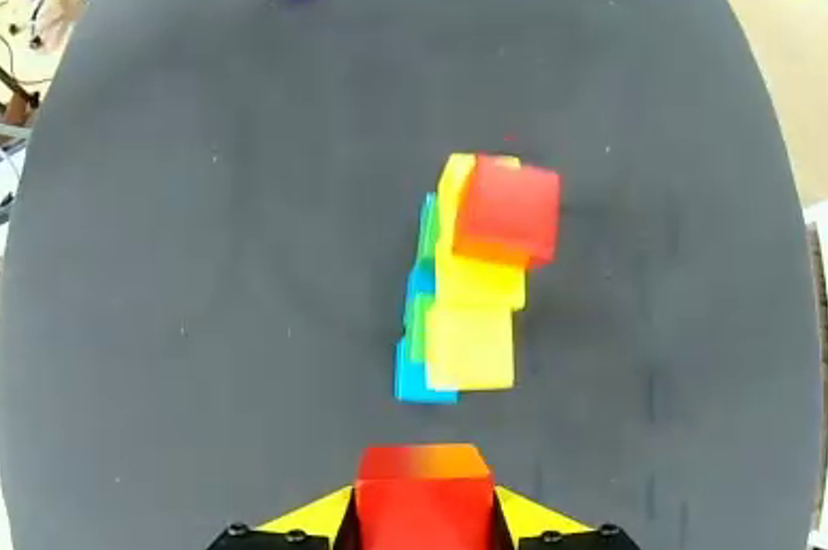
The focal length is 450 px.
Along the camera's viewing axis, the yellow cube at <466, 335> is 16.4 cm out.
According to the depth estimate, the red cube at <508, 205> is 14.1 cm from the camera.
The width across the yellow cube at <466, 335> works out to 3.1 cm.
